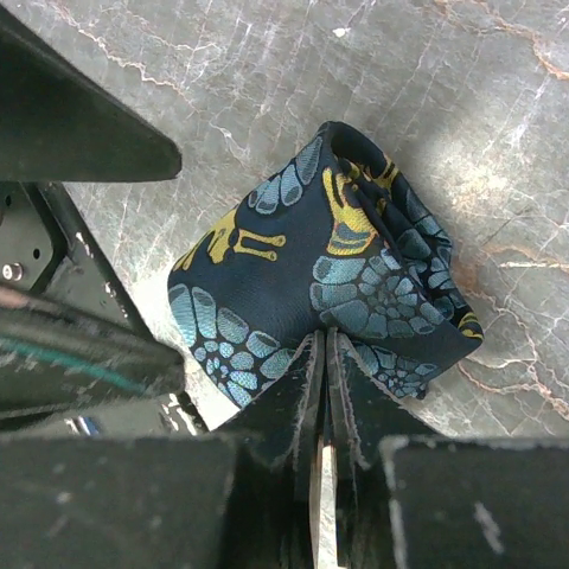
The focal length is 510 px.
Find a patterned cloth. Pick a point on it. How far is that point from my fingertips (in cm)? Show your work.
Where the fingertips would meet: pixel (326, 344), depth ≈ 15.0 cm
Patterned cloth: pixel (325, 254), depth ≈ 13.4 cm
Ahead = object depth - fingertip depth = 13.4 - 15.0 = -1.6 cm
Right of the fingertips ≈ 0.0 cm
Down from the fingertips ≈ -2.5 cm
Distance = √(ahead² + right² + down²) = √((-1.6)² + 0.0² + (-2.5)²) = 3.0 cm
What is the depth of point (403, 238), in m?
0.173
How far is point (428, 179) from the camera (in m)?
0.183
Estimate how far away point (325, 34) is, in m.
0.201
